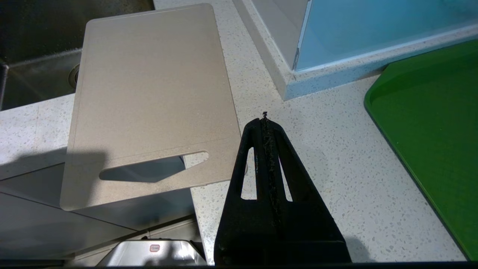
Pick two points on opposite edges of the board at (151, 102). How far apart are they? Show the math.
True size ≈ 25.7 cm
Edges: (71, 117), (230, 88)
Size in pixels = sqrt((230 - 71)^2 + (117 - 88)^2) = 162 px
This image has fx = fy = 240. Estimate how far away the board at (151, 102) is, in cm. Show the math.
Distance from the camera = focal length * true size / size in pixels = 240 * 25.7 / 162 = 38.1 cm
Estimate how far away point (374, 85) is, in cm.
36.8
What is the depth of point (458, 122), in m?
0.352
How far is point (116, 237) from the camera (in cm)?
97.0
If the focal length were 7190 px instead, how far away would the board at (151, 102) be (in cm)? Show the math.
Distance from the camera = focal length * true size / size in pixels = 7190 * 25.7 / 162 = 1140.6 cm
